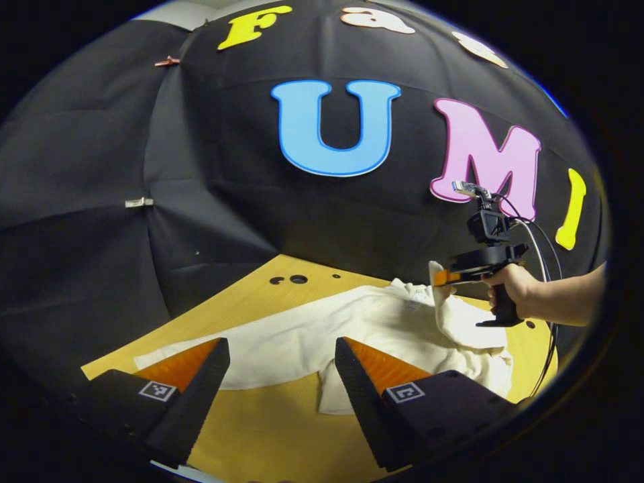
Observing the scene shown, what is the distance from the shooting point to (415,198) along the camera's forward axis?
505mm

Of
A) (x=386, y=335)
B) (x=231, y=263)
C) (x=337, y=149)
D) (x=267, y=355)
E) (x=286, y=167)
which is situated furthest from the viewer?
(x=231, y=263)

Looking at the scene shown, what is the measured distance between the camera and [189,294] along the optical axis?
26.70 inches

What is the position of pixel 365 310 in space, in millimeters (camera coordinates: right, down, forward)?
(110, 187, 487)

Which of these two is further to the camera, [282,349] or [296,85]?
[296,85]

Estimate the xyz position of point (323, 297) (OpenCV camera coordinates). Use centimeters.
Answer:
(0.6, 16.9, 55.5)

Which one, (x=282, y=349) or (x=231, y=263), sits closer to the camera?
(x=282, y=349)

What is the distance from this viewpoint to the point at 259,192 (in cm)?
63.6

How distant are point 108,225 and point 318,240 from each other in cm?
70.1

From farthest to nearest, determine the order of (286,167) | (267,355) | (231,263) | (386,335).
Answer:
(231,263), (286,167), (386,335), (267,355)

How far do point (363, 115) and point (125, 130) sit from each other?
2.440 feet

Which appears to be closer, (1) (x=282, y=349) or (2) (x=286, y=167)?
(1) (x=282, y=349)

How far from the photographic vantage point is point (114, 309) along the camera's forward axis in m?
0.425

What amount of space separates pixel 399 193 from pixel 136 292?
2.939 feet

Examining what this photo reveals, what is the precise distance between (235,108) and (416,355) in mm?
884

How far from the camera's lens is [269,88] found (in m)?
0.464

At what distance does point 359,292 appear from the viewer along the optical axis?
580 millimetres

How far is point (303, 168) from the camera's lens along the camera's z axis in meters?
0.539

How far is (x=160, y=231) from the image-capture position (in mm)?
587

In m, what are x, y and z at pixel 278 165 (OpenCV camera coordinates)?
(-0.117, -0.250, 0.572)

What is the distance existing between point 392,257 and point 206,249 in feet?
2.105

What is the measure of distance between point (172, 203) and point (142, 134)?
1.079 feet

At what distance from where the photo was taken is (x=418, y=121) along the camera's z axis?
411 mm
